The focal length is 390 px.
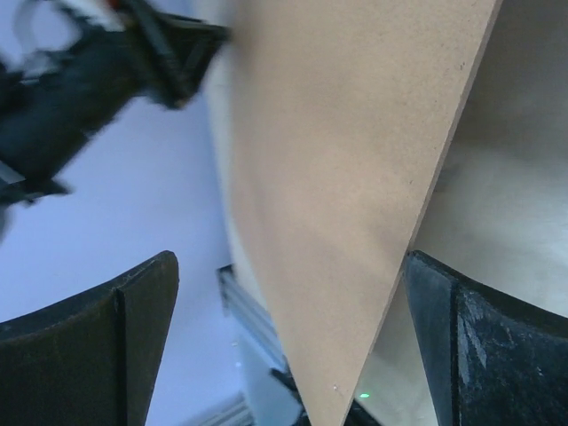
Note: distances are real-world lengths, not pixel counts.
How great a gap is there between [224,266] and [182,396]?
24.0 centimetres

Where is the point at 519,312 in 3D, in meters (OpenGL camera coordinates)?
(0.053, -0.022, -0.084)

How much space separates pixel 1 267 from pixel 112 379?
435mm

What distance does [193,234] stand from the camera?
55.3 centimetres

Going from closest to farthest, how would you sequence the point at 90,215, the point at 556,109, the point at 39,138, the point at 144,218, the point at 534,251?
1. the point at 556,109
2. the point at 534,251
3. the point at 39,138
4. the point at 90,215
5. the point at 144,218

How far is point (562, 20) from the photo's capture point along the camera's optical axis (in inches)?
5.69

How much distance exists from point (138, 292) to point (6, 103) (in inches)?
9.02

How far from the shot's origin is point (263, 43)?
29.3cm

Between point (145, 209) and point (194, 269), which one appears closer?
point (145, 209)

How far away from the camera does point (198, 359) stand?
63.7cm

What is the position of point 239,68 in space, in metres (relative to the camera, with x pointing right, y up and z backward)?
(-0.041, 0.131, -0.352)

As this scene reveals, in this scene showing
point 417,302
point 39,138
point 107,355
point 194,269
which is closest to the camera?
point 107,355

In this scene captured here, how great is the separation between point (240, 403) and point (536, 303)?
661mm

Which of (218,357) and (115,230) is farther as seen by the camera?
(218,357)

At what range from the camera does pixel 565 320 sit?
8.1cm

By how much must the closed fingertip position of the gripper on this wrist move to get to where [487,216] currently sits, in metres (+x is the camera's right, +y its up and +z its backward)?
(0.102, 0.016, -0.046)

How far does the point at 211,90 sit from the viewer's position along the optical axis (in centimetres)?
44.5

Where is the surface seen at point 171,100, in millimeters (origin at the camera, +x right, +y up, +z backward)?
(-91, 91, -317)

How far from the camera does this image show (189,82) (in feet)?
1.082

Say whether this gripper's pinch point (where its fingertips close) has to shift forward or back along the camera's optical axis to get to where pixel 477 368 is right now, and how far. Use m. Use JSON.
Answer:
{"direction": "back", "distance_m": 0.060}

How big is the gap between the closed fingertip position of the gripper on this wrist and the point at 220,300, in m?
0.500

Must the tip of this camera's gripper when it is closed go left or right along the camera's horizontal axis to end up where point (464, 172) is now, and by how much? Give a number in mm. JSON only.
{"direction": "right", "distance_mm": 92}

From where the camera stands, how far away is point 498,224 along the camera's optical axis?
0.191 m

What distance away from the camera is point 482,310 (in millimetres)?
87

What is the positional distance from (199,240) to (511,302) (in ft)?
1.651

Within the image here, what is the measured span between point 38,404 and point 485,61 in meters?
0.200
